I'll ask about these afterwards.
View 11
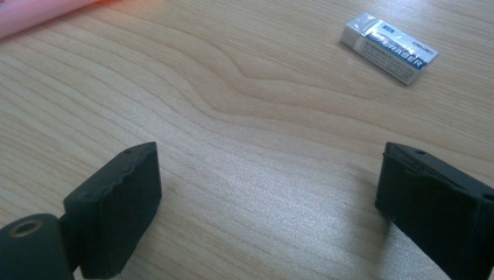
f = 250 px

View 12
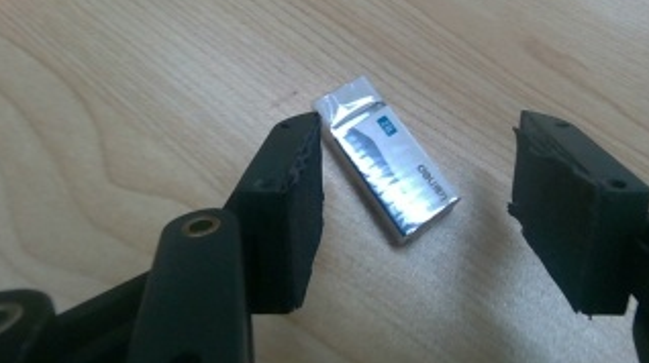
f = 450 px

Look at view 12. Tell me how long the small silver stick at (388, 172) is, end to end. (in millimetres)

42 mm

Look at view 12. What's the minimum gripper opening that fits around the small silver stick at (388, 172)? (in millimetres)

17 mm

